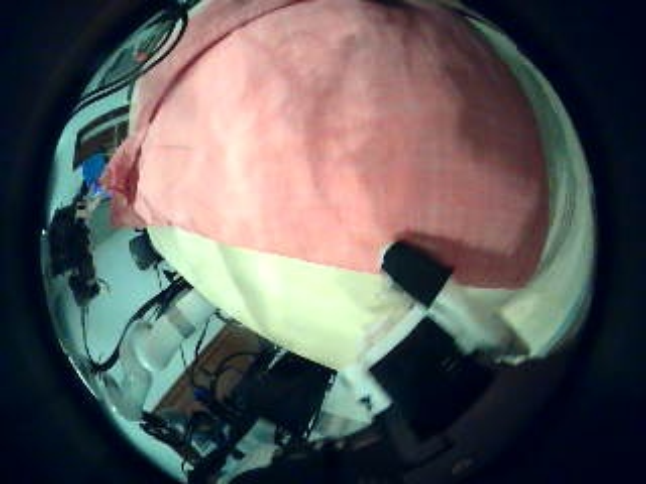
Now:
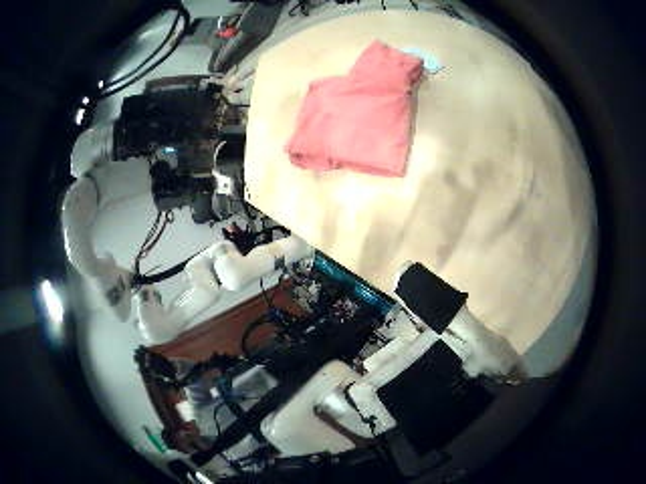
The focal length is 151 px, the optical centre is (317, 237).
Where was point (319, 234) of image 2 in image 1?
[207, 293]
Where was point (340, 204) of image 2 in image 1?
[196, 261]
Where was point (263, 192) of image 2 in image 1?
[156, 241]
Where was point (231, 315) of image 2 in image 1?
[205, 357]
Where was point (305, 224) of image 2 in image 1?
[192, 280]
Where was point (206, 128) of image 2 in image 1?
moved
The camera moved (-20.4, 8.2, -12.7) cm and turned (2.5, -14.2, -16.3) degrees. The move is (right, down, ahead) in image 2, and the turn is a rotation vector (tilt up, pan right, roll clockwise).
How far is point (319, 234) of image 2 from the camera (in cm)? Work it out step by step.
Match in image 1: (207, 293)
Lens distortion: too large to triangulate
Depth ≈ 45.4 cm
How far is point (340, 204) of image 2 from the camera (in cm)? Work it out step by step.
Match in image 1: (196, 261)
Lens distortion: too large to triangulate
Depth ≈ 37.5 cm
